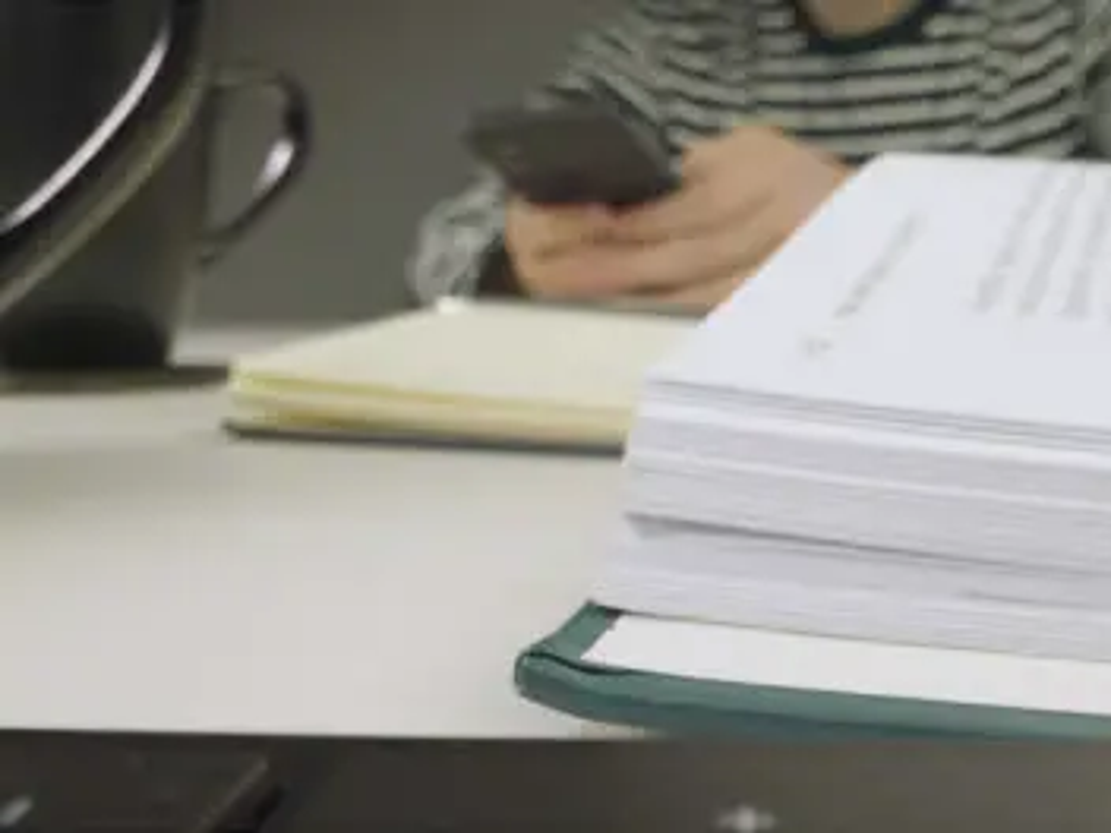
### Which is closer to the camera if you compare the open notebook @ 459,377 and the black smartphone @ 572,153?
The open notebook

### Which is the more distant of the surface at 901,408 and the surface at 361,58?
The surface at 361,58

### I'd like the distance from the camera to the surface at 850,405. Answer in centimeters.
Roughly 79.6 centimetres

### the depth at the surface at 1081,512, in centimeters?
Roughly 78.5 centimetres

